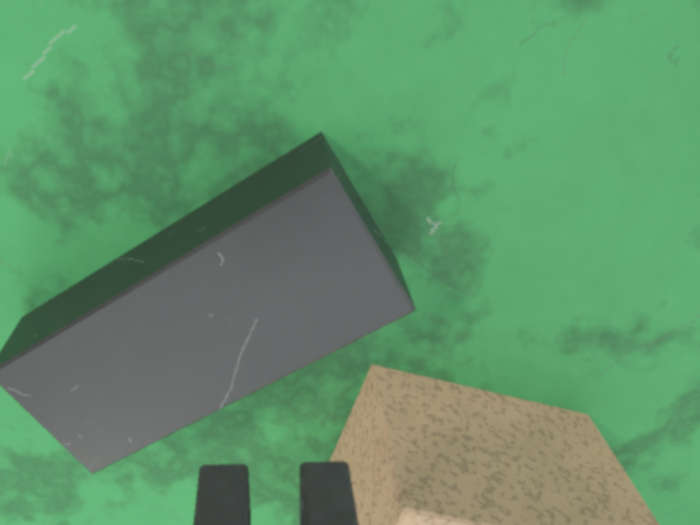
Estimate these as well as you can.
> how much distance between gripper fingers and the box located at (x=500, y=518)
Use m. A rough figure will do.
0.08
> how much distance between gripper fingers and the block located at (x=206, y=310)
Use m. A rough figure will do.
0.07
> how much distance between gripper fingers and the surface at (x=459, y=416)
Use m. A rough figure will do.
0.11
